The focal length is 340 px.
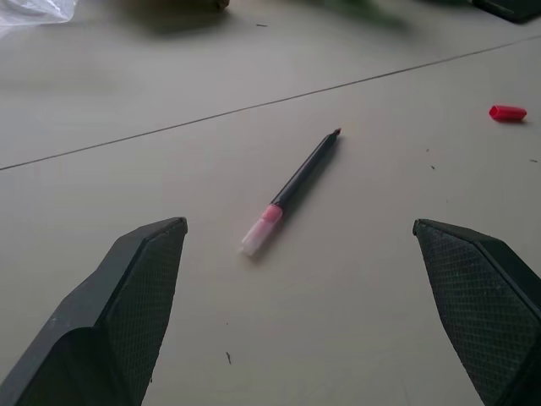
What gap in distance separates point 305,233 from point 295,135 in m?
0.086

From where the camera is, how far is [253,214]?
0.633ft

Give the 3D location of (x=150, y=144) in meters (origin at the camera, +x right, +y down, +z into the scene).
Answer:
(-0.078, -0.039, 0.216)

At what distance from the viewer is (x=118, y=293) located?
61 mm

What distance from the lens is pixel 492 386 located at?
68 mm

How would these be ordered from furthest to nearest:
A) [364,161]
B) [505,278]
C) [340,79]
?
[340,79] > [364,161] > [505,278]

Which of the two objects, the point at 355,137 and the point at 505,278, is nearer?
the point at 505,278

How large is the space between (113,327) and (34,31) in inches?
13.11

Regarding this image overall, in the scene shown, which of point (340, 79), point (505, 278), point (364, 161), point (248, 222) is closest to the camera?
point (505, 278)

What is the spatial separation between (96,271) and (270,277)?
0.111 metres

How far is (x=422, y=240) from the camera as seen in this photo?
0.100 meters

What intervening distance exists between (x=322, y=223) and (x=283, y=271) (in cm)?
4.0

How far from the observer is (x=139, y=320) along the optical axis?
67 mm

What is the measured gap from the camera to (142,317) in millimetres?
69

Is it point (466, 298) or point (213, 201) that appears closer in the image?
point (466, 298)

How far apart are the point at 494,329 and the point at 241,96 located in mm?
235

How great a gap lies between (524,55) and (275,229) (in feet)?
1.330

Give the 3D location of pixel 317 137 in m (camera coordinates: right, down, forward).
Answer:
(0.034, -0.049, 0.245)

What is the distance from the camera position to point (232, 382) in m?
0.135

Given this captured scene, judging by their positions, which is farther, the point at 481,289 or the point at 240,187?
the point at 240,187

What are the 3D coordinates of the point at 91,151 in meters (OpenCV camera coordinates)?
(-0.111, -0.033, 0.206)

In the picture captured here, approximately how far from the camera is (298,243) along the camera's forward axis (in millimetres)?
185

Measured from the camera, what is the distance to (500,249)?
74 mm
